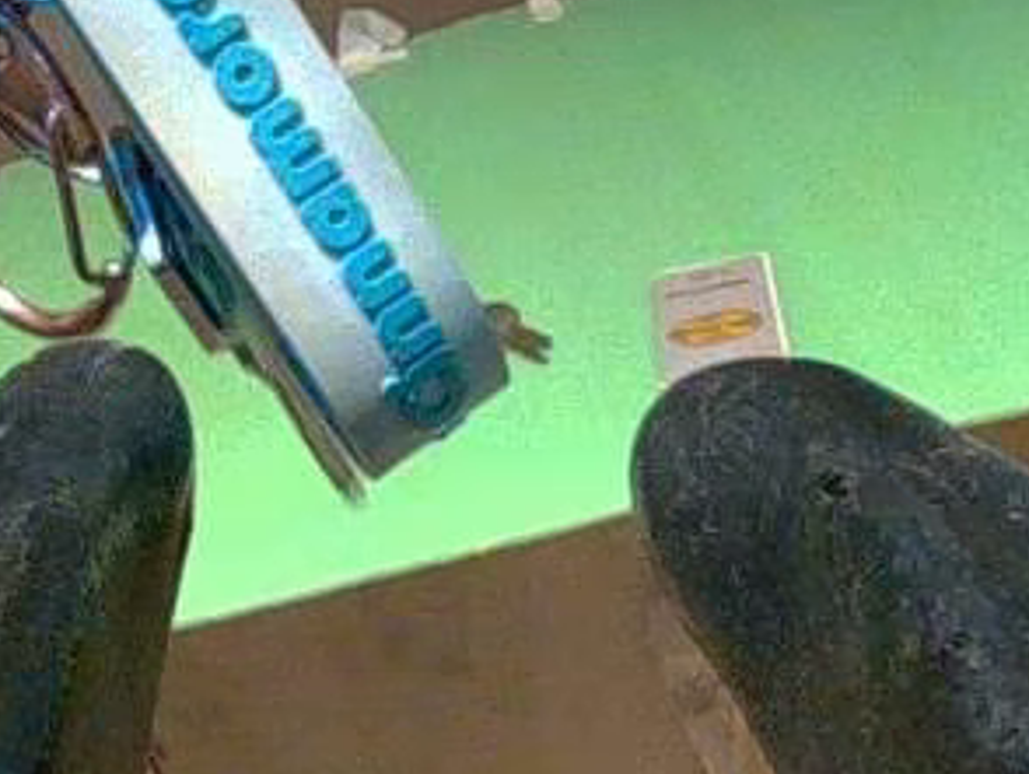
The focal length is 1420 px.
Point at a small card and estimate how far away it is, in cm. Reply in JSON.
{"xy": [715, 309], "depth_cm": 58.2}
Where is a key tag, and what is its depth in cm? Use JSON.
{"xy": [278, 222], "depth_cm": 11.6}
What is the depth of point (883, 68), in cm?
68.9
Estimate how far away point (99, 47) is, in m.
0.116
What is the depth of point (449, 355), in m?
0.118
